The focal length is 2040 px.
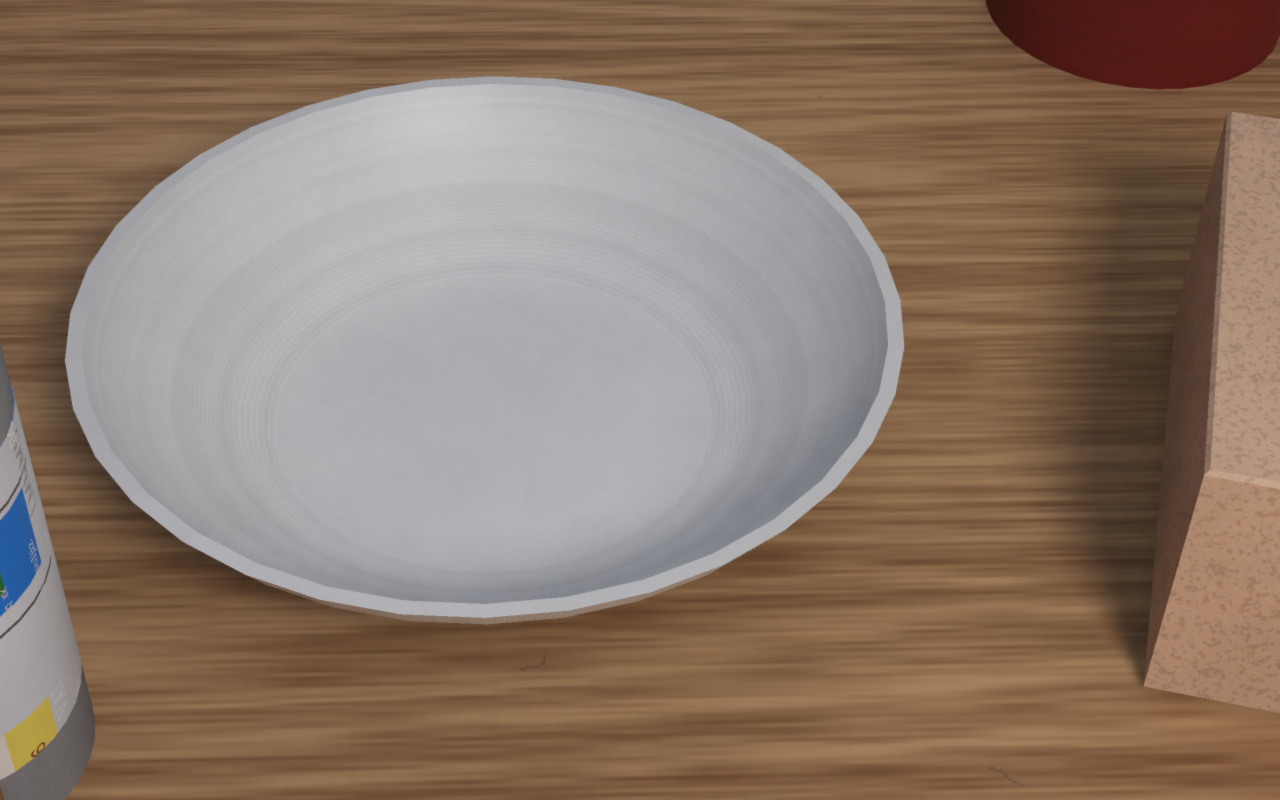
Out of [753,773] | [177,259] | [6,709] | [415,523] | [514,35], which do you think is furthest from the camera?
[514,35]

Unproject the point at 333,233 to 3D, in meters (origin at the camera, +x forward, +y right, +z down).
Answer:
(0.435, -0.065, -0.035)

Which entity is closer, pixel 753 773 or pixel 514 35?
pixel 753 773

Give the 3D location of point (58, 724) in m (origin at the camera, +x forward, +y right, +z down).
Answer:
(0.331, -0.094, 0.053)

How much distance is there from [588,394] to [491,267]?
0.045 metres

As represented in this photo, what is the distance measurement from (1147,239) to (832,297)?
0.093m

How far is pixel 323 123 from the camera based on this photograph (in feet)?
1.432

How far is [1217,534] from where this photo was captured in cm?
33.4

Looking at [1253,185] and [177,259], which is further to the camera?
[177,259]

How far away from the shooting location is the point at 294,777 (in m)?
0.345

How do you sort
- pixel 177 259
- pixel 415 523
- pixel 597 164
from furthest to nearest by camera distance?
pixel 597 164
pixel 177 259
pixel 415 523

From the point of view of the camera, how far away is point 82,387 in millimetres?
369

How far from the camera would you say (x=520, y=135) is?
0.446 m

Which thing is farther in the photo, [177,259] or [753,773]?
[177,259]

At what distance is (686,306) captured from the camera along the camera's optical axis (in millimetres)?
428

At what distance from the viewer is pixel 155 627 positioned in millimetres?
369

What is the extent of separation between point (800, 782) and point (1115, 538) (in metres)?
0.086

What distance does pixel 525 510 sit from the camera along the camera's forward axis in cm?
38.7

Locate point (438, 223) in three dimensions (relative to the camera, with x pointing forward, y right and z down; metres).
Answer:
(0.442, -0.044, -0.038)

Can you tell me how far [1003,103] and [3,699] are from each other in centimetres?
28.7

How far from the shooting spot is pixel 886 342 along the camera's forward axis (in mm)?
383

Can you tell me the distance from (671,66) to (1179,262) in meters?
0.135

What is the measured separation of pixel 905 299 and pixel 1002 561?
0.078 m
